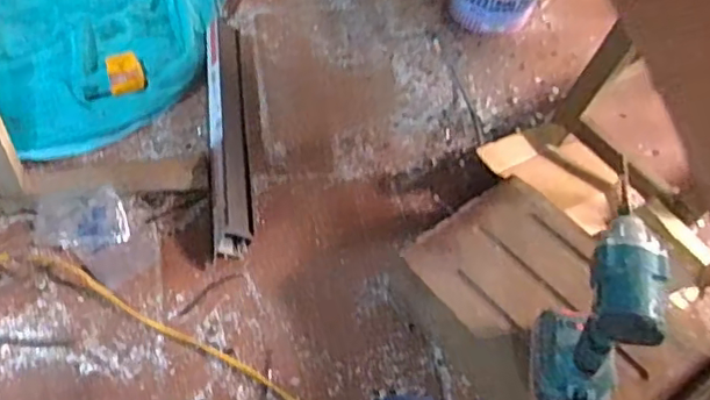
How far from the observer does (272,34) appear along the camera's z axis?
1.295 metres

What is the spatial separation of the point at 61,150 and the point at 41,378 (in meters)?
0.388

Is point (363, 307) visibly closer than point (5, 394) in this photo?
No

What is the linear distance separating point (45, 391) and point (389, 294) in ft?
1.719

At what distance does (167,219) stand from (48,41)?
0.452 metres

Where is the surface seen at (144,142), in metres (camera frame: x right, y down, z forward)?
(-0.369, -0.101, 1.116)

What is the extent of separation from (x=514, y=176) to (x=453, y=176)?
0.466ft

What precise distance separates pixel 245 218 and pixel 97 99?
1.205 ft

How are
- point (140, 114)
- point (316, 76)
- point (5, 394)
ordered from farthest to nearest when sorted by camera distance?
point (316, 76) → point (140, 114) → point (5, 394)

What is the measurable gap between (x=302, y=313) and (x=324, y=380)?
10.4cm

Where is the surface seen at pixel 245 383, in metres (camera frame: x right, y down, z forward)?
(-0.158, 0.258, 0.951)

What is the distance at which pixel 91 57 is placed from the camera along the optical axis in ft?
3.811

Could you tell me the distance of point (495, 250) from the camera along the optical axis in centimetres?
99.0

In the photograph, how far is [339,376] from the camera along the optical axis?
0.982m

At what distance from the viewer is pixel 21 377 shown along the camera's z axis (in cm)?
89.3

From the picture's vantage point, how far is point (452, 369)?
39.68 inches

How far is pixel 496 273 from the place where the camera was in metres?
0.972

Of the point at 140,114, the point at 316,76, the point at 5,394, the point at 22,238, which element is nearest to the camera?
the point at 5,394

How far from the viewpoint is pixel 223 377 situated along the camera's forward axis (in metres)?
0.949

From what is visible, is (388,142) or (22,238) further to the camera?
(388,142)

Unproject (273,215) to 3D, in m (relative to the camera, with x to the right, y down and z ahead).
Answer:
(-0.137, 0.025, 1.095)

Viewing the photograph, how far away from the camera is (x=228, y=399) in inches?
36.81
